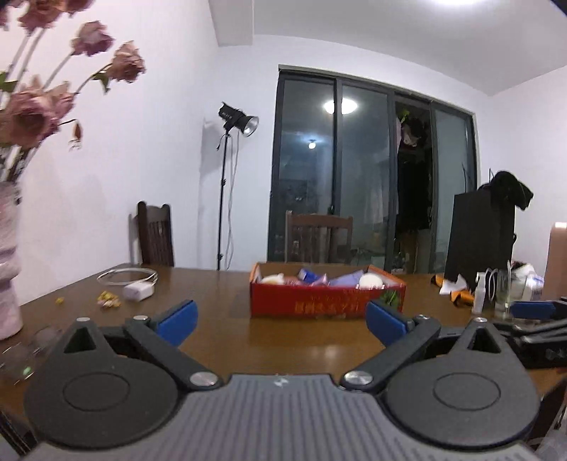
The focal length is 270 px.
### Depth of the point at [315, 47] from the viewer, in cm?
218.2

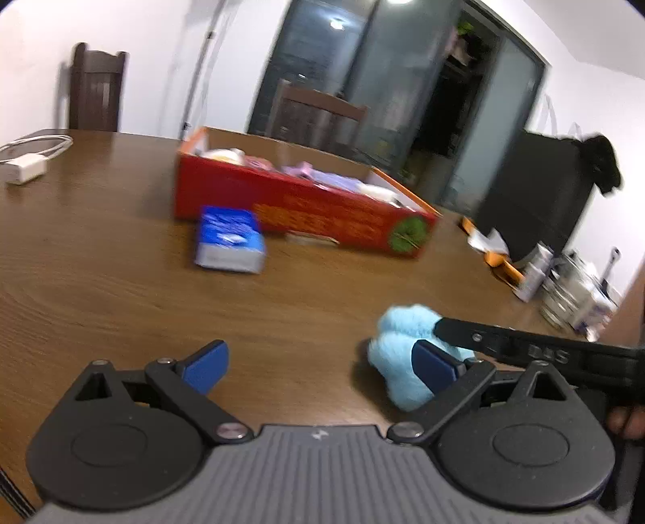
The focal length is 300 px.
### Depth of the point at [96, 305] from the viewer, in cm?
16.5

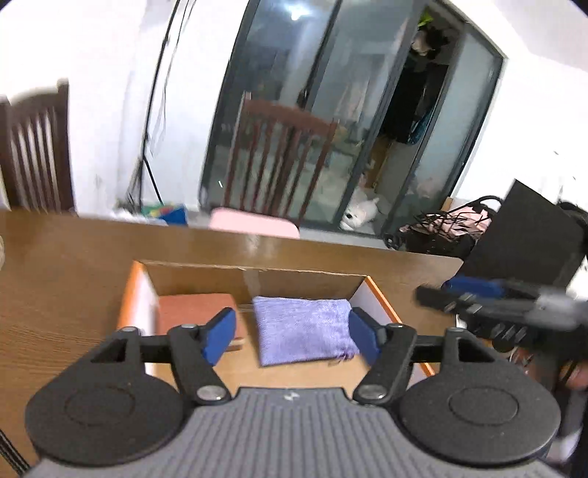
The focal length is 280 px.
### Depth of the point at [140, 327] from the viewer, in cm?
24.7

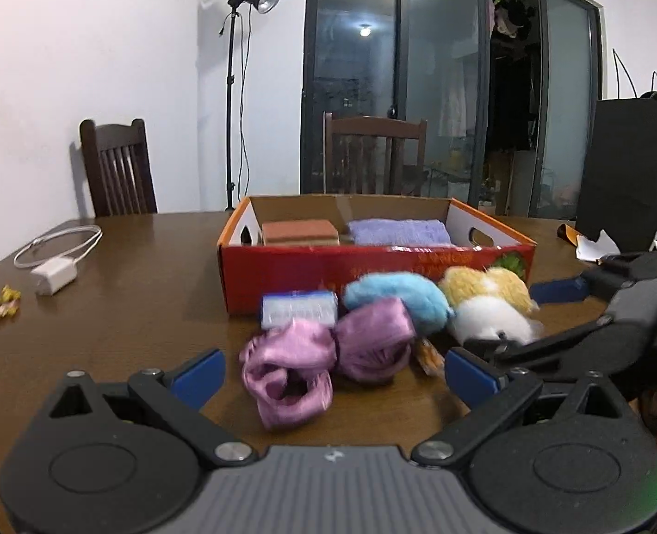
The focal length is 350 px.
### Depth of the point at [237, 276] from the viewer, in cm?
30.1

